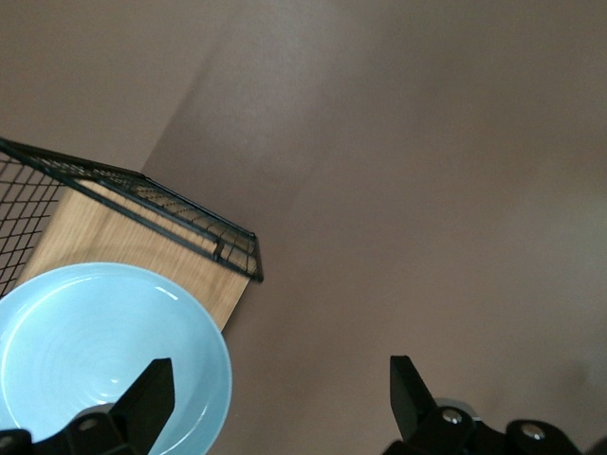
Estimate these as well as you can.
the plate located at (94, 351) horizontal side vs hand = left
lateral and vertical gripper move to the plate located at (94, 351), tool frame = left 146 millimetres, down 44 millimetres
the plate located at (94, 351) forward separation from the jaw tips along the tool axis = 104 millimetres
